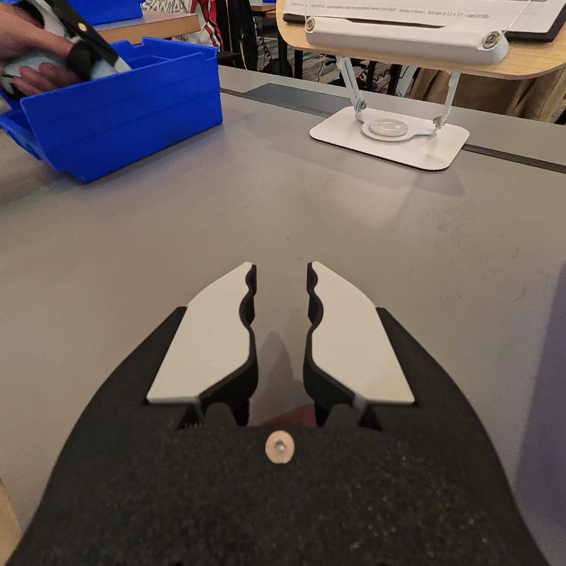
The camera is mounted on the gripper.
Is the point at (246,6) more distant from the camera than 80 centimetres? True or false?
true

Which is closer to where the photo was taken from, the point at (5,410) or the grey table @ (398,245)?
the point at (5,410)

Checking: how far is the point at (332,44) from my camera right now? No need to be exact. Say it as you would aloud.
twenty-nine centimetres

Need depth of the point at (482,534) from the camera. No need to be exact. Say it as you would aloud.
four centimetres

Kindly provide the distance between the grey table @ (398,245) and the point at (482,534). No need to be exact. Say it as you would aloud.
twenty-four centimetres

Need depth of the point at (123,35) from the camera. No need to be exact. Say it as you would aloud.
fifty-seven centimetres

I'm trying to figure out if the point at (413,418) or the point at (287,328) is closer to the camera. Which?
the point at (413,418)

